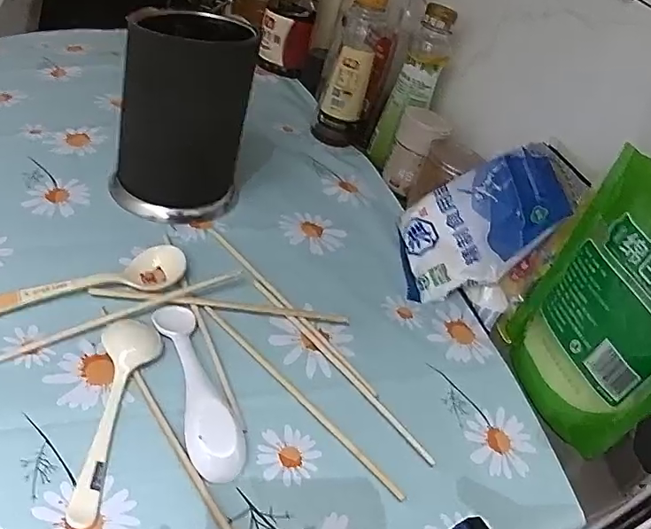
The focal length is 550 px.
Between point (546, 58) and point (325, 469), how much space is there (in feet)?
1.364

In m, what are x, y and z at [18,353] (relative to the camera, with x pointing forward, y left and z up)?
(0.313, 0.199, -0.053)

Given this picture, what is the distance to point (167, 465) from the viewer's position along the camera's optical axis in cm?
29.0

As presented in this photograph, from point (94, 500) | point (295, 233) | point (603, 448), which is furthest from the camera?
point (295, 233)

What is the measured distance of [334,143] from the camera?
0.648 m

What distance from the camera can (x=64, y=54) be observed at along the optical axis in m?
0.705

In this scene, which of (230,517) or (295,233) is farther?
(295,233)

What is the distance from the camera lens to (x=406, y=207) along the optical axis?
1.868ft

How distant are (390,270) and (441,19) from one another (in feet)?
0.903

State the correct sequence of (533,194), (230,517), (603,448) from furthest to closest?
(533,194) > (603,448) > (230,517)

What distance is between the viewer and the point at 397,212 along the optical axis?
0.568 m

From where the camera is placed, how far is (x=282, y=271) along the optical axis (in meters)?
0.449

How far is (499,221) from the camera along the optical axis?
1.524 feet

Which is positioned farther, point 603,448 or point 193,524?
point 603,448

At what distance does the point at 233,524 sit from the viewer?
275 millimetres

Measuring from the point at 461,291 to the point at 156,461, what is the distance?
0.324m

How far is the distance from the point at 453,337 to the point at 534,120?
0.227 m

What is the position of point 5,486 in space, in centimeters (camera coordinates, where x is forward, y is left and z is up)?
(24.6, 17.6, -11.8)

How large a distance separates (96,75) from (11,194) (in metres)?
0.300

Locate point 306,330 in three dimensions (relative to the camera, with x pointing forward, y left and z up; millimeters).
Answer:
(402, 14, -49)

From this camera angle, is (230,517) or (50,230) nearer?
(230,517)

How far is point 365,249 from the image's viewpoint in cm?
50.6

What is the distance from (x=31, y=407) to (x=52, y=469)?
4.6 cm
